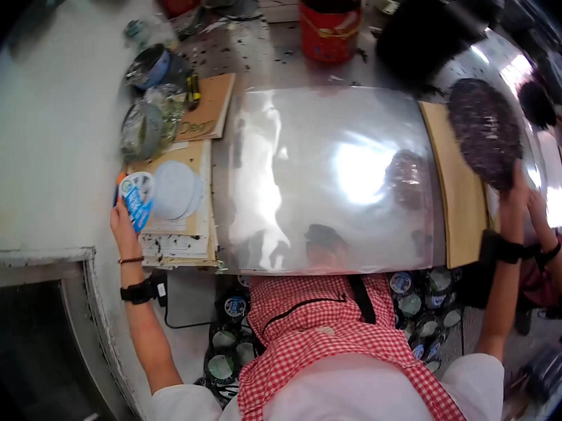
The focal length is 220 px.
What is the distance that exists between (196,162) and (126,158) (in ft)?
0.82

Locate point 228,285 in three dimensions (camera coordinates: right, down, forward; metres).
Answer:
(-0.286, 0.409, 1.106)

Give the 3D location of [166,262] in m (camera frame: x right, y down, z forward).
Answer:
(-0.305, 0.135, 0.502)

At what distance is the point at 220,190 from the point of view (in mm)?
500

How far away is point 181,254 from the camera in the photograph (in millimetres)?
492

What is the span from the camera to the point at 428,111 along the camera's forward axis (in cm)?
41.7

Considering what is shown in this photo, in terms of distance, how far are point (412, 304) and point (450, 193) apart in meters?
0.85

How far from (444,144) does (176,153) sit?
68.8cm

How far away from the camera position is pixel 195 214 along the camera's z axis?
0.49 meters

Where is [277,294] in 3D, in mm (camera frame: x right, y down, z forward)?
(-8, 205, 501)

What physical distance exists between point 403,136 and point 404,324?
95.5 cm

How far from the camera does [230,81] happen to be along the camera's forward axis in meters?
0.51

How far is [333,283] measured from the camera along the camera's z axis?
493 mm

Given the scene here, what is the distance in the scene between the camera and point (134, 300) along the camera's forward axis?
0.950 ft

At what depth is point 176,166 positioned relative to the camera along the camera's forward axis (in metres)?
0.51

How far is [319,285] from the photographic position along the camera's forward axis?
50.2cm
